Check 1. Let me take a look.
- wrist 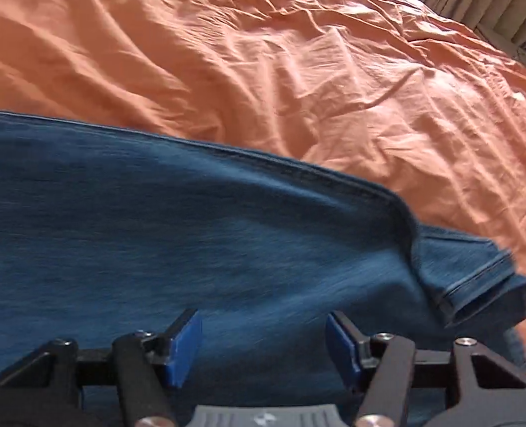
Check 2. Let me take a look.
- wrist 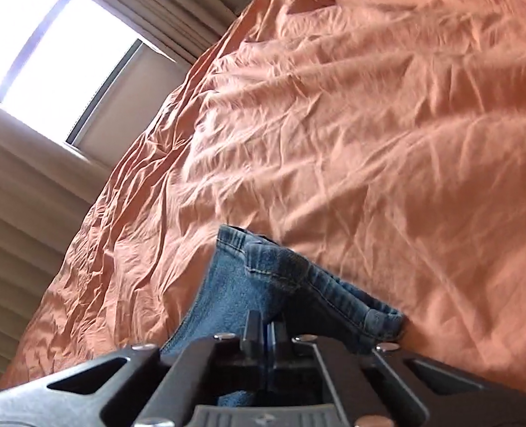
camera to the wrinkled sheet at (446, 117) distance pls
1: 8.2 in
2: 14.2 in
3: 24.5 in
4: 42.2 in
1
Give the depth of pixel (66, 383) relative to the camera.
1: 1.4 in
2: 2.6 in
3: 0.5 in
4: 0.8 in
2
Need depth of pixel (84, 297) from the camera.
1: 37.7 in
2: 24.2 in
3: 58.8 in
2
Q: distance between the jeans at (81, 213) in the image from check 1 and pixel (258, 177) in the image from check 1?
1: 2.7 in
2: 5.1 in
2
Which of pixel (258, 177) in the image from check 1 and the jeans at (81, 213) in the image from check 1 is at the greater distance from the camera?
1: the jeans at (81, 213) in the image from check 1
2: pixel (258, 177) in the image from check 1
2
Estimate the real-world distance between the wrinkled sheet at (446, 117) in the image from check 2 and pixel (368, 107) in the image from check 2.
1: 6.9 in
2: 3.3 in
2
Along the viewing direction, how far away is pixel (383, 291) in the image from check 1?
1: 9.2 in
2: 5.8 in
1
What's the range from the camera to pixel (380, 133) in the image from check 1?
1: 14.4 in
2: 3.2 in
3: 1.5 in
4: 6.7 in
1
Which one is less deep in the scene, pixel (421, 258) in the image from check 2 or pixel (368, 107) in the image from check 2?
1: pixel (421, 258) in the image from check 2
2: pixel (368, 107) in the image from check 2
1
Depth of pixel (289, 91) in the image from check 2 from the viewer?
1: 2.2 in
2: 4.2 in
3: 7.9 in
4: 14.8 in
4
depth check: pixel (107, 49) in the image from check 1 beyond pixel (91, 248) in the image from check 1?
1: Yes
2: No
1
